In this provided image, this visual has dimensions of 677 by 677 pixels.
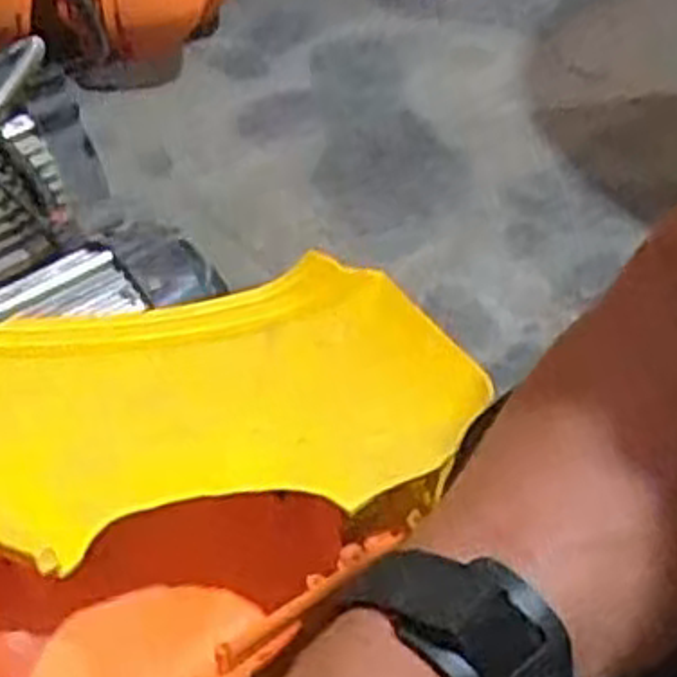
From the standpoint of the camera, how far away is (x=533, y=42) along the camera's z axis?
4.097ft

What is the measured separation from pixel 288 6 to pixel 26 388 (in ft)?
2.43

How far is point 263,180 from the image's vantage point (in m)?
1.08

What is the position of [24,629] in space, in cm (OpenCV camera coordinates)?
(-14.8, 13.7, 53.8)

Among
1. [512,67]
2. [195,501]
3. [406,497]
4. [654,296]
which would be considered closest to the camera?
[654,296]

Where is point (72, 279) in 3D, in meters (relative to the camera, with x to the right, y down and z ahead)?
(-0.154, -0.034, 0.671)

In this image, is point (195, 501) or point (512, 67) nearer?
point (195, 501)

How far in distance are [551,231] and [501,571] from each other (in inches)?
29.65

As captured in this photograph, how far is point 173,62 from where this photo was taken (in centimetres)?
117.1

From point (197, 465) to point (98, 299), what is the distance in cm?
15.8

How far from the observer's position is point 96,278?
0.67 metres

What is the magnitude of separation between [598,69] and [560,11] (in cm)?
10.7

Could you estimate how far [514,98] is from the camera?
1187 mm

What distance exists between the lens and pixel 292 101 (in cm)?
117.2

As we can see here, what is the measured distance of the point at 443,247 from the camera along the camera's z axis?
39.78 inches

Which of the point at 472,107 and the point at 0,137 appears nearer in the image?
the point at 0,137

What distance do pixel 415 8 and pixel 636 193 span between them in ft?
1.15

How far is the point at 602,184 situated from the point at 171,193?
1.282ft

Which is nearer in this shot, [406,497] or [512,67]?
[406,497]

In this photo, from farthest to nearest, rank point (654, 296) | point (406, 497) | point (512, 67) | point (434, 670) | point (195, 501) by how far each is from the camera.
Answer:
point (512, 67) → point (406, 497) → point (195, 501) → point (654, 296) → point (434, 670)

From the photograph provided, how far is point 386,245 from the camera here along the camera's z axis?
1015 millimetres

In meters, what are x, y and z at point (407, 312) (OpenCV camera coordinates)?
(0.038, -0.014, 0.658)

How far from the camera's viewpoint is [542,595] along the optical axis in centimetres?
31.9
